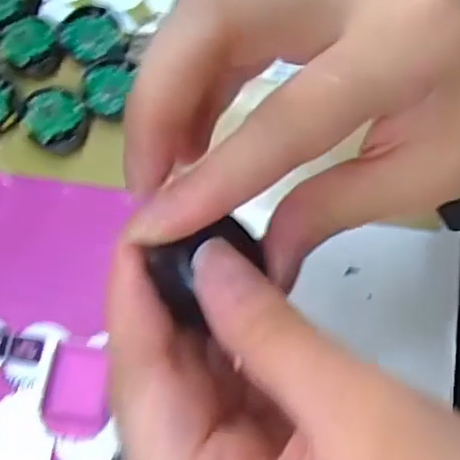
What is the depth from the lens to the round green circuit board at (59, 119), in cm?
27.4
